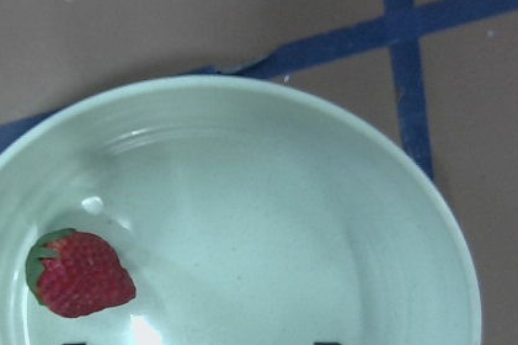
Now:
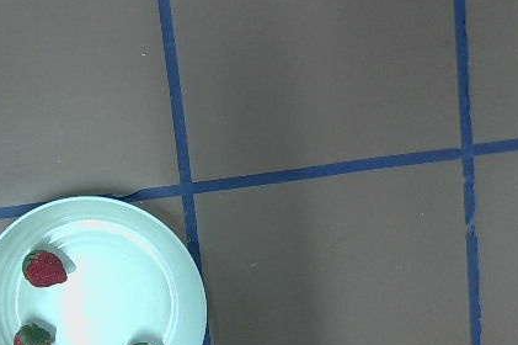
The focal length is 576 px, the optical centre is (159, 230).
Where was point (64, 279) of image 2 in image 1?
[130, 294]
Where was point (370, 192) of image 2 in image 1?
out of view
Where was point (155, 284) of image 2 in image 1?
[336, 266]
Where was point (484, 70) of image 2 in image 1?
out of view
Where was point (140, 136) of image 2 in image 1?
out of view
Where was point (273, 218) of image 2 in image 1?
out of view
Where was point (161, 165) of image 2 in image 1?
out of view
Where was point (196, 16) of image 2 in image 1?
out of view
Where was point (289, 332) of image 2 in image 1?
out of view
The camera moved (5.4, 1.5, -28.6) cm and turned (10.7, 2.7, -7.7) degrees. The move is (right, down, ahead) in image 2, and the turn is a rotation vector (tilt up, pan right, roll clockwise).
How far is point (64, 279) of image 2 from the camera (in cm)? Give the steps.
Same point in image 1: (130, 294)
Lens distortion: small
Without the rotation = (130, 294) rotated by (-10.7, -2.7, 7.7) degrees = (85, 400)
Shift in y = 400 - 279 = 121 px
Pixels from centre = 400 - 230 = 170 px
Depth = (focal length · move down - pixels from centre · move ahead) / shift = (576 · 1.5 - 170 · (-28.6)) / 121 = (864 - (-4862)) / 121 = 5726 / 121 = 47.3 cm
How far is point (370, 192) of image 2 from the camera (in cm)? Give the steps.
Same point in image 1: out of view, so can't triangulate
Depth by eye ≈ 48.8 cm
